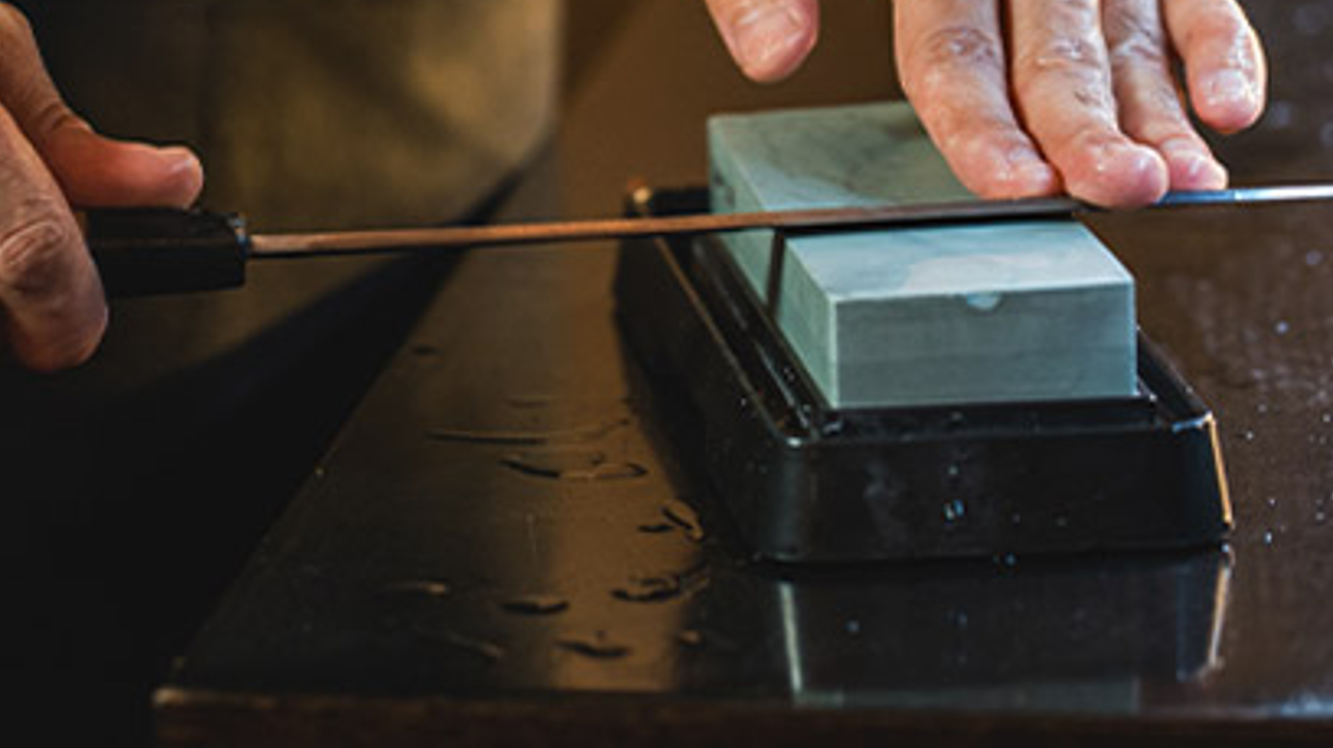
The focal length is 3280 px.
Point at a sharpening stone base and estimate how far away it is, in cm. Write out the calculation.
Pixel: (903, 452)
Edges: (635, 354), (1223, 530)
Span in the image = √((1223 − 635)² + (530 − 354)²) = 614 px
Real span ≈ 11.5 cm
Depth = focal length × real span ÷ span in the image = 3280 × 11.5 ÷ 614 = 61.4 cm
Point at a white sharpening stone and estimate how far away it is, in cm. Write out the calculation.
Pixel: (916, 272)
Edges: (707, 142), (1135, 390)
Span in the image = √((1135 − 707)² + (390 − 142)²) = 495 px
Real span ≈ 9.3 cm
Depth = focal length × real span ÷ span in the image = 3280 × 9.3 ÷ 495 = 61.6 cm
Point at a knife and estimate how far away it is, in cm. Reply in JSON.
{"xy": [233, 240], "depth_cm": 66.4}
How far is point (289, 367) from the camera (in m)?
0.857
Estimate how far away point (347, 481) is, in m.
0.660
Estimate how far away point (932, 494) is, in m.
0.612
